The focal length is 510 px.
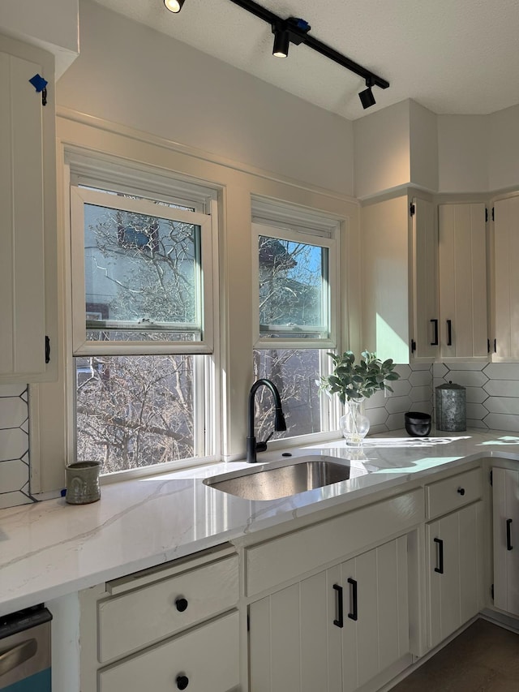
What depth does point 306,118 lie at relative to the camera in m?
2.63

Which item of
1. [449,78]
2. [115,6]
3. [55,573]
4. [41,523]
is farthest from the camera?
[449,78]

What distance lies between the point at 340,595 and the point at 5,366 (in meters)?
1.33

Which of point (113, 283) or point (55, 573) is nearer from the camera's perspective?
point (55, 573)

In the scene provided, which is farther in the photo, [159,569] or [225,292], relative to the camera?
[225,292]

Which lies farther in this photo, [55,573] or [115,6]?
[115,6]

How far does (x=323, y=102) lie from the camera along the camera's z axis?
265cm

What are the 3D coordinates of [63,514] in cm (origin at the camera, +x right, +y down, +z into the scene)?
(-60, 52, 158)

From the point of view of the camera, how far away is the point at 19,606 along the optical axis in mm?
1064

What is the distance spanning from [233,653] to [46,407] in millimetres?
970

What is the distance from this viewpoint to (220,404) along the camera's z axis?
2.27 meters

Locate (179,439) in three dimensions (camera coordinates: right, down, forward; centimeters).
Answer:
(-34, 40, 221)

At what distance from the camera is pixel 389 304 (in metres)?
2.78

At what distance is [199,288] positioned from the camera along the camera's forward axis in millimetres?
2229

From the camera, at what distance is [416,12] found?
6.47 ft

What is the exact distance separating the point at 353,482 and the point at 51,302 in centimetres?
122

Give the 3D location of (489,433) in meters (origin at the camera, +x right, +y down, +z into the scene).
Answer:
(1.32, 0.50, 2.95)

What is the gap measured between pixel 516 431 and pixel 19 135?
2893 millimetres

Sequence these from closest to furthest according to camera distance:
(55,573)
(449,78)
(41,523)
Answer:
(55,573) < (41,523) < (449,78)

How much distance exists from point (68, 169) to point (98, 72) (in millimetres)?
388

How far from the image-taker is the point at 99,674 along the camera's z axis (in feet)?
3.99

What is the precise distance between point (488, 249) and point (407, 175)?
0.64 m

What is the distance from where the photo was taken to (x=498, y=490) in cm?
249
